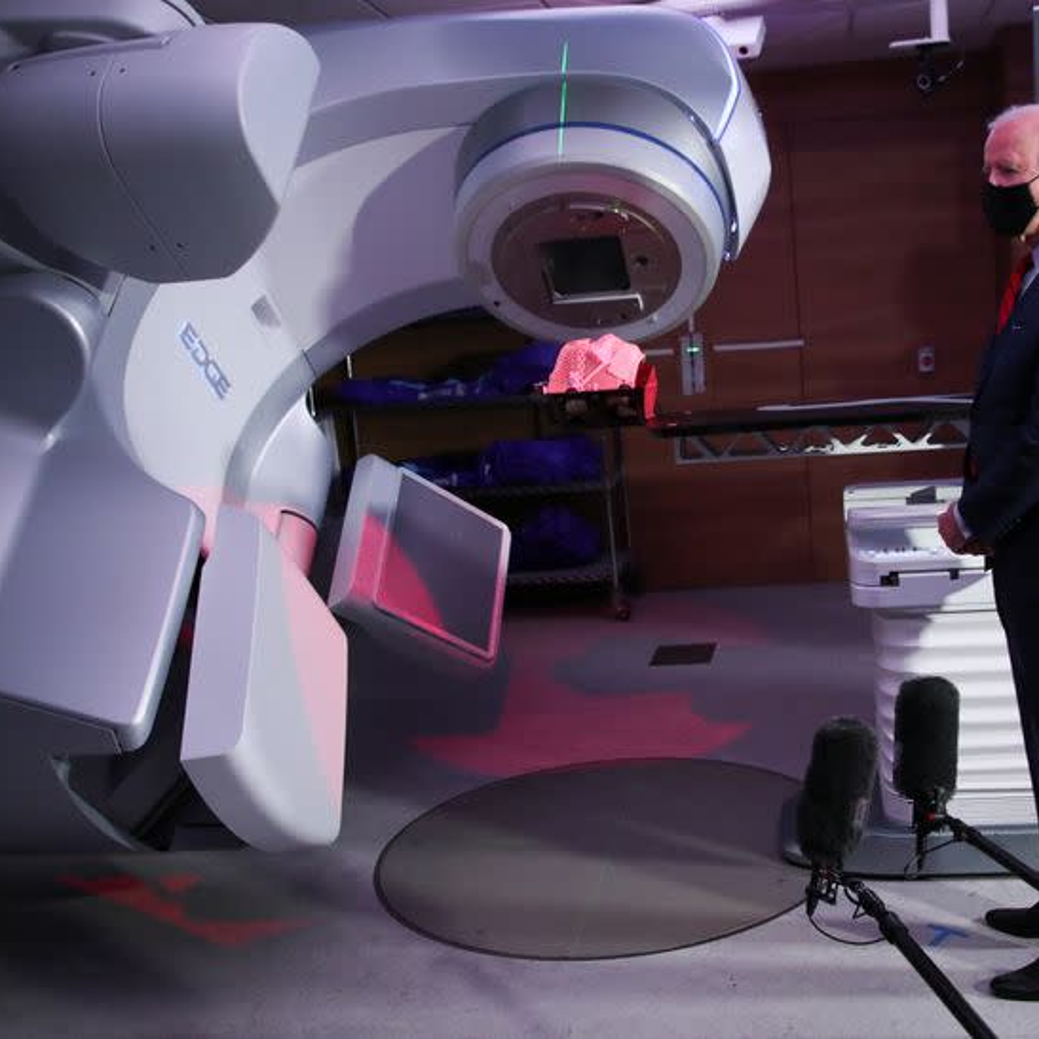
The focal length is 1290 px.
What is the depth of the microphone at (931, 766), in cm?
176.3
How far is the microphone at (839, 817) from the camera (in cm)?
156.8
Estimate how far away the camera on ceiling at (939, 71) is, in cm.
481.2
